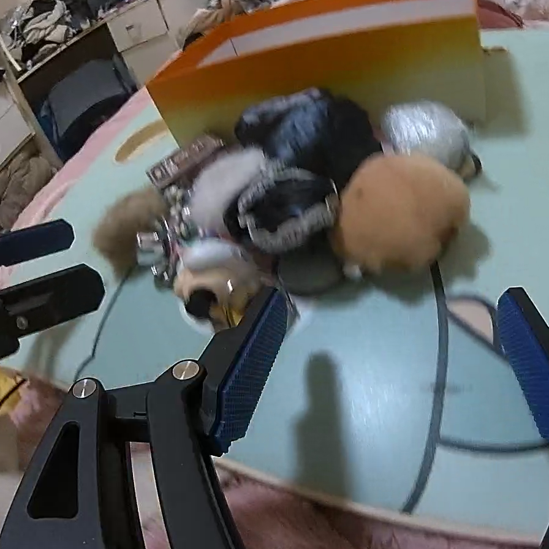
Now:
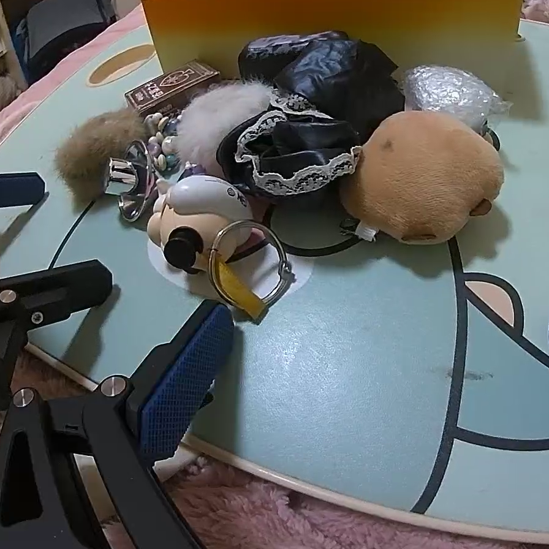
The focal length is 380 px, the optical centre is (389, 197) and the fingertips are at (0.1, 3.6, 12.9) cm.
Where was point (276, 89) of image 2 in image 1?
[265, 155]
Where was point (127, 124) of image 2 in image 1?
[149, 201]
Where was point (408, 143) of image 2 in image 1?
[375, 190]
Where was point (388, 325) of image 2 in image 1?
[378, 350]
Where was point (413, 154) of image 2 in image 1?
[380, 199]
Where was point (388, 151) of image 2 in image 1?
[360, 199]
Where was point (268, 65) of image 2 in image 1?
[258, 133]
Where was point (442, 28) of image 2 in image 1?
[413, 66]
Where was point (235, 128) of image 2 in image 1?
[236, 196]
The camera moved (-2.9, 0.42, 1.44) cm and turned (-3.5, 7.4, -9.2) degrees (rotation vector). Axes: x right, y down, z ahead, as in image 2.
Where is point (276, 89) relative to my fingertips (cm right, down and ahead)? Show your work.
In image 1: (265, 155)
Lens distortion: small
Corrected for the turn = (265, 155) rotated by (3.5, -7.4, 9.2) degrees = (217, 104)
Disparity in x = 217 − 276 = -59 px
Pixels from centre = 217 − 389 = -172 px
Depth = (focal length × move right − pixels from centre × move ahead) / disparity = (380 × (-2.9) − (-172) × 1.44) / (-59) = (-1102 − (-247.68)) / (-59) = -854.32 / (-59) = 14.5 cm
Right of the camera ≈ -4.6 cm
Down from the camera ≈ -4.4 cm
From the fingertips = (right, down, depth) − fingertips = (-4.6, -4.4, 14.5) − (0.1, 3.6, 12.9) = (-4.7, -8.0, 1.6) cm
Would the fingertips close on that exact spot? no
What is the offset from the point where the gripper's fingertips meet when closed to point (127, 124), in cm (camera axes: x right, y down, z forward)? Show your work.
In image 1: (149, 201)
Lens distortion: too large to triangulate
Depth by eye ≈ 15.1 cm
Right of the camera ≈ -12.9 cm
Down from the camera ≈ -3.6 cm
From the fingertips = (right, down, depth) − fingertips = (-12.9, -3.6, 15.1) − (0.1, 3.6, 12.9) = (-13.0, -7.2, 2.2) cm
Would the fingertips close on that exact spot? no
